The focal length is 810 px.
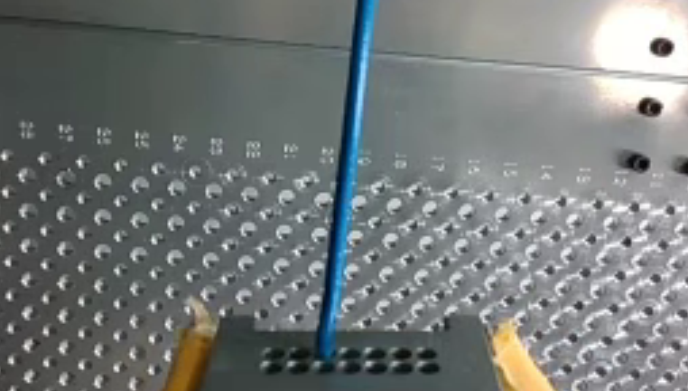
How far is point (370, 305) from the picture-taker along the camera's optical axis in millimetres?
463

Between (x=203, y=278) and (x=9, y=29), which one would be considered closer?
(x=9, y=29)

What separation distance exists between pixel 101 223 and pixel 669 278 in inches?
12.59

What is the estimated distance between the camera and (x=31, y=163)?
439 millimetres

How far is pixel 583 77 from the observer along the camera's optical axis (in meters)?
0.43

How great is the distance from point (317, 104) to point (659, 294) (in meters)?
0.22

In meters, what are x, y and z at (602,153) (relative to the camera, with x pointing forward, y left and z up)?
(0.443, -0.139, 0.022)

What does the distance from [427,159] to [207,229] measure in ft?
0.42

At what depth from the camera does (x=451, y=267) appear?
458mm

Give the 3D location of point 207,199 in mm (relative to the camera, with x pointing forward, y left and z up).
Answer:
(445, 75, -2)

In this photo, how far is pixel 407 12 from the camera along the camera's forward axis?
423 mm

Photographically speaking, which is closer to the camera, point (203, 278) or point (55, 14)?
point (55, 14)

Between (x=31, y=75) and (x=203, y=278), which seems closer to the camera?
(x=31, y=75)

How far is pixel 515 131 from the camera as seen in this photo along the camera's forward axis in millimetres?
439

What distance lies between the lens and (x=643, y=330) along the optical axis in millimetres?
470

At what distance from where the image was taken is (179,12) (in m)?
0.42

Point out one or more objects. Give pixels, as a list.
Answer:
- black connector (348, 381)

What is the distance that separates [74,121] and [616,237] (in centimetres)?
30.1
